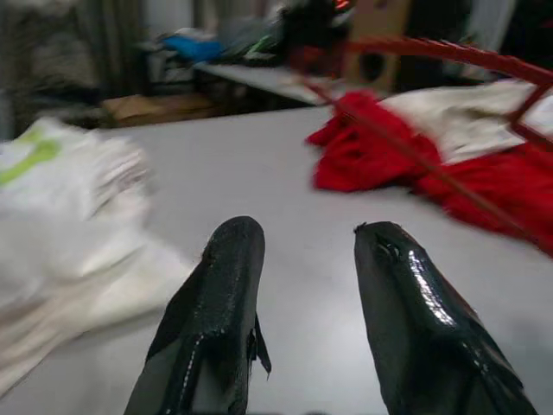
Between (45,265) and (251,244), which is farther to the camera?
(45,265)

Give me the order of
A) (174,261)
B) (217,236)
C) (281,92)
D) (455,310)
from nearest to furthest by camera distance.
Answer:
(455,310) < (217,236) < (174,261) < (281,92)

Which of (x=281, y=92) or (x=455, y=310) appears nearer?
(x=455, y=310)

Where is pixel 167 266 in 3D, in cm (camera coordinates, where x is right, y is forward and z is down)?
(-9.0, 28.5, 4.8)

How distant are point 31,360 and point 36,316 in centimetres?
2.7

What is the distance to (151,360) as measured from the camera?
0.200ft

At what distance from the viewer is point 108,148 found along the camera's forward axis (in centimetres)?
45.0

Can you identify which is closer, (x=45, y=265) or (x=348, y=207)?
(x=45, y=265)

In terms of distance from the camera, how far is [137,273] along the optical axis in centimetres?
27.3

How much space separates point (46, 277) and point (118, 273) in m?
0.049

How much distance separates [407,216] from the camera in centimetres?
41.1

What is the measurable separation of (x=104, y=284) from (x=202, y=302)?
23.1cm

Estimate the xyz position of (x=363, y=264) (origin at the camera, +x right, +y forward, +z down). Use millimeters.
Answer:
(23, 94, 15)

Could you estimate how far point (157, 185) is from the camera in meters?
0.442

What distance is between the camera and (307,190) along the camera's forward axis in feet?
1.497

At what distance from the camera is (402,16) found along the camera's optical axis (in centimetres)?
102.4

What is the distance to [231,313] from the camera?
6.2 centimetres

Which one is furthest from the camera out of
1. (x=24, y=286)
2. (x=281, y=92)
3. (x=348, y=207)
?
(x=281, y=92)

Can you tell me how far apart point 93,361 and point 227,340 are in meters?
0.199

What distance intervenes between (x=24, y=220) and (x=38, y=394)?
105mm

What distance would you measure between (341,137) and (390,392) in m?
0.462

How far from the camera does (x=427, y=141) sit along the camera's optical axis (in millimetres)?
511

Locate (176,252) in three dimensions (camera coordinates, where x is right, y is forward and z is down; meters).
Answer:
(-0.091, 0.315, 0.040)
